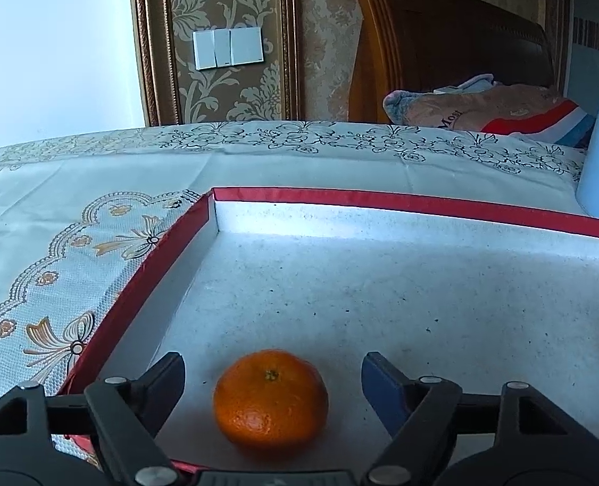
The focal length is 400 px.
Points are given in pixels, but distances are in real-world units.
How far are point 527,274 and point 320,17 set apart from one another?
3.318 ft

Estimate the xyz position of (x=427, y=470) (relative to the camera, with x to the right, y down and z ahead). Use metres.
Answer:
(0.024, 0.041, 0.061)

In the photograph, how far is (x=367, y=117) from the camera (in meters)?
1.15

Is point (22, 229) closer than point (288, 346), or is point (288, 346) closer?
point (288, 346)

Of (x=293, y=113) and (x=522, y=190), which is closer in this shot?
(x=522, y=190)

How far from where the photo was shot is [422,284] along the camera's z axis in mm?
233

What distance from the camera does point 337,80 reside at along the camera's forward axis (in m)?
1.12

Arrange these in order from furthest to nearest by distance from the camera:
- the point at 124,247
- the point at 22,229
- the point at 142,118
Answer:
1. the point at 142,118
2. the point at 22,229
3. the point at 124,247

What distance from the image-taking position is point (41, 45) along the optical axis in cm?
60.5

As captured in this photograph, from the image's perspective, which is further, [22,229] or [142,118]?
[142,118]

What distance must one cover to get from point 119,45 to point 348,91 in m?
0.70

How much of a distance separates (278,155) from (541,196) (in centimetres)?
28.5

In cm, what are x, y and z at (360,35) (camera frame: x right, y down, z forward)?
(19.1, -62.0, 107.0)

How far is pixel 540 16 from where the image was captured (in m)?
1.95

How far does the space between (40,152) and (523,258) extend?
633mm

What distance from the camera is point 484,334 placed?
196mm

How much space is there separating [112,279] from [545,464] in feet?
0.82

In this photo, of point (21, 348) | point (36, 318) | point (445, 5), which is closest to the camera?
point (21, 348)

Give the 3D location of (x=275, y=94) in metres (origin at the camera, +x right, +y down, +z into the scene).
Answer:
(-0.056, -0.376, 0.961)

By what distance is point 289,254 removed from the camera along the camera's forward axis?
26.0cm

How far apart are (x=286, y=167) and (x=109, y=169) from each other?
201mm

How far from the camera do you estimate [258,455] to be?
137 mm

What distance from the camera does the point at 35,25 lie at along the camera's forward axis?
0.58m
